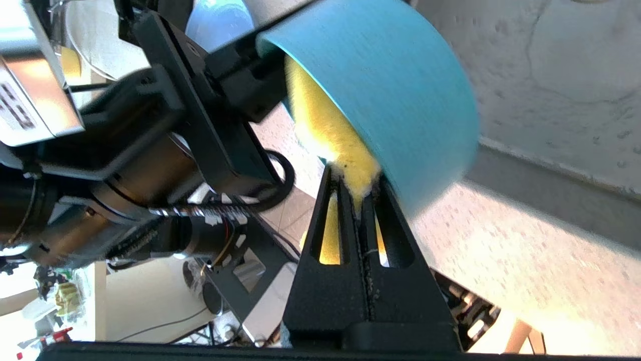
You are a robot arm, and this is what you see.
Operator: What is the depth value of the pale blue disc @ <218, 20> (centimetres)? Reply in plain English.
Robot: Seen from the camera, the pale blue disc @ <218, 20> lies at a depth of 53.0 cm.
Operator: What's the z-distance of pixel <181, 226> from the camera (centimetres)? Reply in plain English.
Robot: The distance between the lens and pixel <181, 226> is 50.8 cm.
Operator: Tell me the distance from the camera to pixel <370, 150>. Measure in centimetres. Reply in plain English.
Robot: The estimated depth of pixel <370, 150> from the camera is 10.3 cm.
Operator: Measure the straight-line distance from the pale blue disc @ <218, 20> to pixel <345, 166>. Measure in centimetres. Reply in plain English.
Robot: The distance separating the pale blue disc @ <218, 20> and pixel <345, 166> is roughly 52.8 cm.
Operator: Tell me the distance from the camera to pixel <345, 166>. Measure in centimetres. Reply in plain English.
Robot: The camera depth at pixel <345, 166> is 10.6 cm.
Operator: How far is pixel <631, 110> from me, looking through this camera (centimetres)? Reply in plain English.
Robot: The depth of pixel <631, 110> is 38.7 cm.
